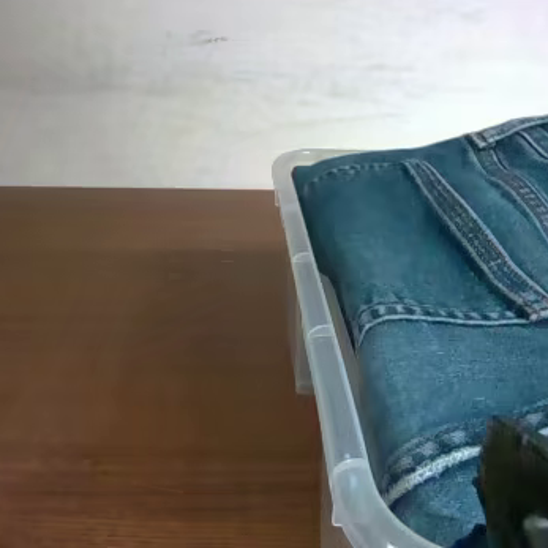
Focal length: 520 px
How big is the sideways gap from the hand to the denim near (537,292), and which way? Reply in plain English. Answer: My estimate is 12.6 cm to the right.
remaining gripper advance to the denim near (537,292)? Reply in plain English. Answer: Around 11.5 cm to go.
